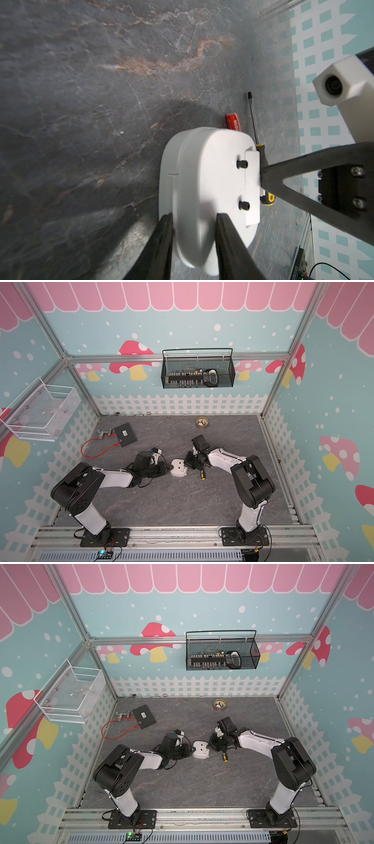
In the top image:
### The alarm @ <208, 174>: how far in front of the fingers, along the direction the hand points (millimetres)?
13 millimetres

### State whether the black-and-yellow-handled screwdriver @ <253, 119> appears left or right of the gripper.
right

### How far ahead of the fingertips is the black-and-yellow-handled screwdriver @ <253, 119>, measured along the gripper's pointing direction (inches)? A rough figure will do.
6 inches

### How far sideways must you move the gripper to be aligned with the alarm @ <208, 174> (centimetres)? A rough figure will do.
right by 1 centimetre

